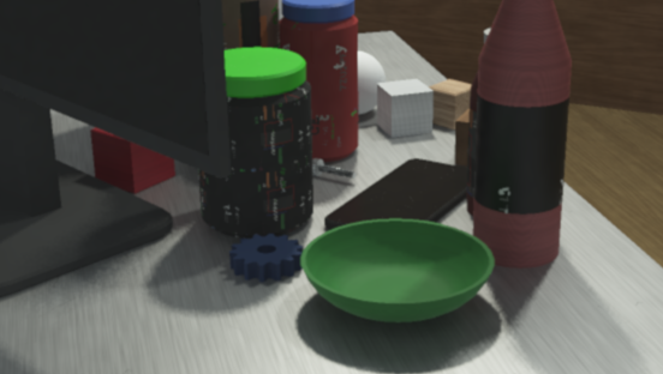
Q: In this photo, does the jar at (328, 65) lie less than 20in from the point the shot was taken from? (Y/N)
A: N.
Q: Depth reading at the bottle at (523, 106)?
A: 29in.
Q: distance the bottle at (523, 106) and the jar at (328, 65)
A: 9in.
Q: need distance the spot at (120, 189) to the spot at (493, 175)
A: 12in.
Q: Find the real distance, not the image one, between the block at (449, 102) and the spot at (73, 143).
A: 13in.
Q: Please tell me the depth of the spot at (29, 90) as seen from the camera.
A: 31in.
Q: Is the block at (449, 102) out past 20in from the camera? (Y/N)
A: Y.
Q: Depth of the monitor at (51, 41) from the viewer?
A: 29in.
